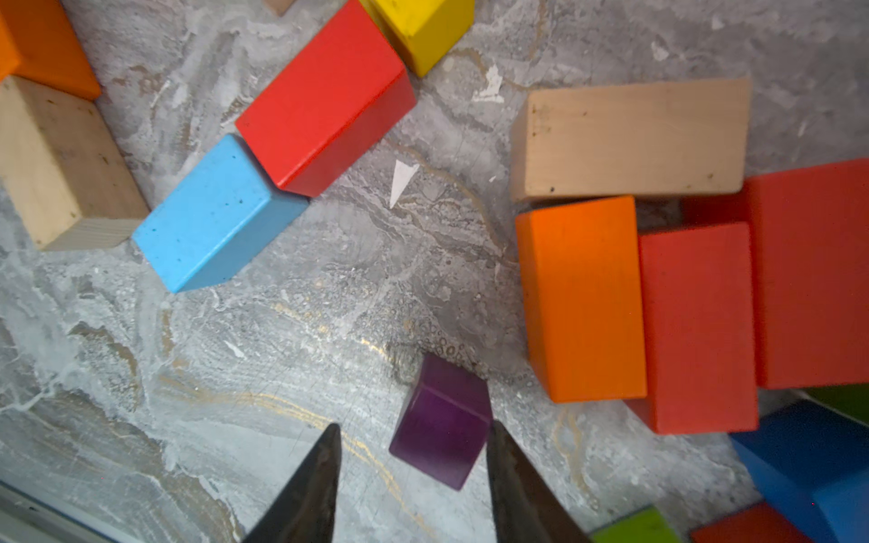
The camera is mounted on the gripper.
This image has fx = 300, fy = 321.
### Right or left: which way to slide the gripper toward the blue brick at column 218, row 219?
Left.

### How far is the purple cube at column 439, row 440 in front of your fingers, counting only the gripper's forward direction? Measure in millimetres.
7 millimetres.

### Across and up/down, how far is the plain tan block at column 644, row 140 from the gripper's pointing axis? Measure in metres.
Right 0.066 metres, then up 0.079 metres.

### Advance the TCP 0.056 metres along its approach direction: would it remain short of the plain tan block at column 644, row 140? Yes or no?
No.

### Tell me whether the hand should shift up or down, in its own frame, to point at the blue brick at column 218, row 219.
Up.

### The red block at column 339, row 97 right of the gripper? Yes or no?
No.

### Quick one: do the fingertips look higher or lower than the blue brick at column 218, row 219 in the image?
Lower.

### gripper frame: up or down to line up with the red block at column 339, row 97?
Up.

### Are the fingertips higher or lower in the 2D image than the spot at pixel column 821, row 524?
Higher.

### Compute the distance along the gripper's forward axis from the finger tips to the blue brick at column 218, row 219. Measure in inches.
1.8 inches.

